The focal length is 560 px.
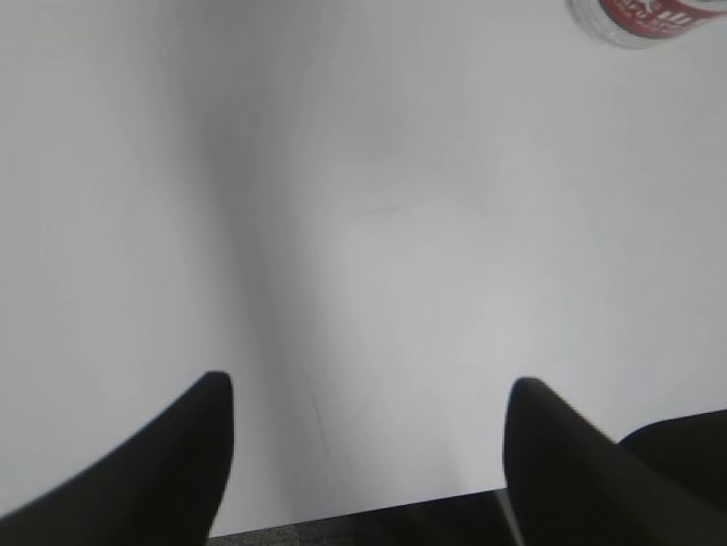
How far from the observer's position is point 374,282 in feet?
1.04

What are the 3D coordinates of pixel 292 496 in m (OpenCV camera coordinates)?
(-0.043, 0.146, 0.339)

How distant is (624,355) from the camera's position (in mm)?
314

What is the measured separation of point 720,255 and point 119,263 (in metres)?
0.33

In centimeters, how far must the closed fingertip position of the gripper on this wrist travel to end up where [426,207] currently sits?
20.1

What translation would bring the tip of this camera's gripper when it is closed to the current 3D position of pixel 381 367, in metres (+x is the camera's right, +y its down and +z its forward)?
(0.008, 0.034, 0.204)

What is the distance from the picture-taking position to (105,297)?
33.0 cm

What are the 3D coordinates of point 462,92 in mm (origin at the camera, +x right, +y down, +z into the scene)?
(53, -86, 300)

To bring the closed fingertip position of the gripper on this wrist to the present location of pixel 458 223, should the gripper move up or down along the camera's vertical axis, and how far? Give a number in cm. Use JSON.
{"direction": "up", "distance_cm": 4.9}

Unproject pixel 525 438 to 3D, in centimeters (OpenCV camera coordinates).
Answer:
(3.1, 3.5, 10.7)

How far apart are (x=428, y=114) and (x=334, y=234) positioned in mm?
84

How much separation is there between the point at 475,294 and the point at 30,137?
0.27 m

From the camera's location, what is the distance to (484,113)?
301 millimetres

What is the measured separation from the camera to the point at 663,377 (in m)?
0.31

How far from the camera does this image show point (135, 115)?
0.31m

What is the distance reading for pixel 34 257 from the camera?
1.079ft

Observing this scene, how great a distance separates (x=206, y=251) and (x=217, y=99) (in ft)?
0.28

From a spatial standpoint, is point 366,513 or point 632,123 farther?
point 366,513

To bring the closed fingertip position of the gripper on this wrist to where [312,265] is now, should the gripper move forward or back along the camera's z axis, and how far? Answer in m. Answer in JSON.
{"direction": "forward", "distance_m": 0.199}

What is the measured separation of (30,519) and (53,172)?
297mm

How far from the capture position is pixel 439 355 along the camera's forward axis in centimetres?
32.1

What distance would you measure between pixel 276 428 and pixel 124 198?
160mm

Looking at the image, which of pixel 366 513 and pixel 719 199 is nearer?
pixel 719 199

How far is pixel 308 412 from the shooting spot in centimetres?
33.1
